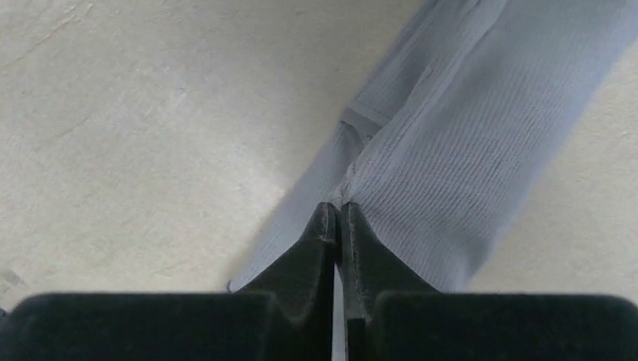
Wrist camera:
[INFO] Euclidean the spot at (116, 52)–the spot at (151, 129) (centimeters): 3
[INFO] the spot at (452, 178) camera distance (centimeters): 17
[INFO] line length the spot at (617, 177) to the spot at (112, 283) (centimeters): 23
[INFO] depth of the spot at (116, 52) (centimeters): 18
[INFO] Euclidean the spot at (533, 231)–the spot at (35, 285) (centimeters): 23
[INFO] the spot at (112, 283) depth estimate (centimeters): 22
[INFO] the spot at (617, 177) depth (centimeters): 19
